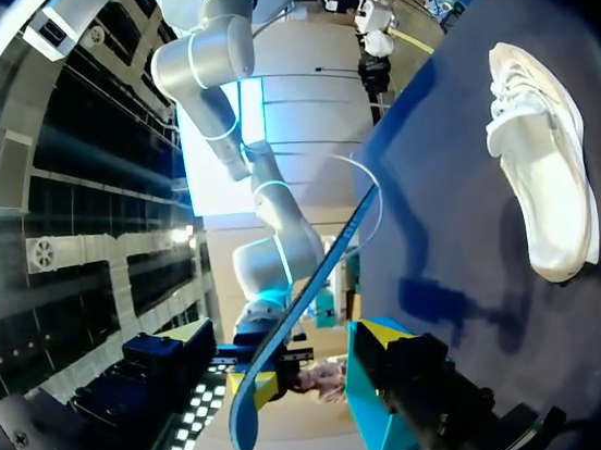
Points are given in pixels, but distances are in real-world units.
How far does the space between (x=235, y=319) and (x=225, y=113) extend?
97.99 inches

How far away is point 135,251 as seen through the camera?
11.124ft

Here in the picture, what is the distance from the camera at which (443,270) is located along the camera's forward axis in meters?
0.42

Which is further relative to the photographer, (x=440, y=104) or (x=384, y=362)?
(x=440, y=104)

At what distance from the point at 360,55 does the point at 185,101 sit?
2522mm

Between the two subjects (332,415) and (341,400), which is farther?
(332,415)

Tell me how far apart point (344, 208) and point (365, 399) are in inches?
74.19

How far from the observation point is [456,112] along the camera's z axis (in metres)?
0.32

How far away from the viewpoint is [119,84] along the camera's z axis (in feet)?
8.64

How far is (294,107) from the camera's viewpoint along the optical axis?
2.06 meters

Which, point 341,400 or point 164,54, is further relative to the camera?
point 341,400

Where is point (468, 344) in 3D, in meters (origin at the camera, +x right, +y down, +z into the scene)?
(0.321, 0.215, 0.302)

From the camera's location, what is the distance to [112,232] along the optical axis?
2882 millimetres

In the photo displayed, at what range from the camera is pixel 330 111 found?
209.4 cm

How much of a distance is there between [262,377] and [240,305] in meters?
2.45

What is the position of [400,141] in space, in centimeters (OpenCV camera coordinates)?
(27.8, -23.2, 56.9)

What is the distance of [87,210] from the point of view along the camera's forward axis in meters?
2.34
